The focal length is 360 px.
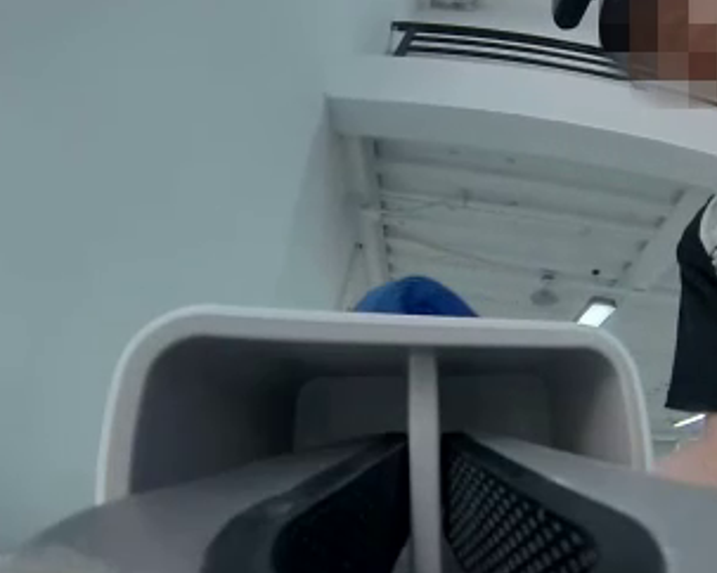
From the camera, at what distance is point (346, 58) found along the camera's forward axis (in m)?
1.507

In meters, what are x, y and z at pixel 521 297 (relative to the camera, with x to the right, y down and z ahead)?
(1.268, 0.099, 2.624)

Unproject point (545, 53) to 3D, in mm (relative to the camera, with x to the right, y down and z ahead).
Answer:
(1152, -1485, 1803)

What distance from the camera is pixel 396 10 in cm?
203.0

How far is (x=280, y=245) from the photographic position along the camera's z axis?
1.324 metres

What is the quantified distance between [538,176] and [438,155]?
0.556 meters

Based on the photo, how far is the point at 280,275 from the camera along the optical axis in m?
1.367

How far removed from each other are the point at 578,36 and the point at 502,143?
175.1cm

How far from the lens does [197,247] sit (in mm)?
912

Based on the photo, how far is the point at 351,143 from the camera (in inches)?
64.37

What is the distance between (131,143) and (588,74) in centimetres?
232.7

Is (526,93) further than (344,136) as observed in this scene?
No

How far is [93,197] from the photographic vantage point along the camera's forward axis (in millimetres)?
600

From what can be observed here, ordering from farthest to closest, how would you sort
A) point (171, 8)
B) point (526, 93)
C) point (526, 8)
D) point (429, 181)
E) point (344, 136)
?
point (526, 8) → point (429, 181) → point (344, 136) → point (526, 93) → point (171, 8)

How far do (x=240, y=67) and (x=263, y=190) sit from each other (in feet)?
1.279

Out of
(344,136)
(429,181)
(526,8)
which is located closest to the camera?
(344,136)

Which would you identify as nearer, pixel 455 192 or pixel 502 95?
pixel 502 95

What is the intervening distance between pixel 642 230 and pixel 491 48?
4.929 ft

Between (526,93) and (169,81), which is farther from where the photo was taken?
(526,93)

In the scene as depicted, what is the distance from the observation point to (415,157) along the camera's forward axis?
185.7 centimetres

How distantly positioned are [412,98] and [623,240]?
5.288 ft

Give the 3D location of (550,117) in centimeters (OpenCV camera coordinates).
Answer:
(74.9, -67.3, 120.1)

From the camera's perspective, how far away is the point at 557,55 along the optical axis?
1.783 meters
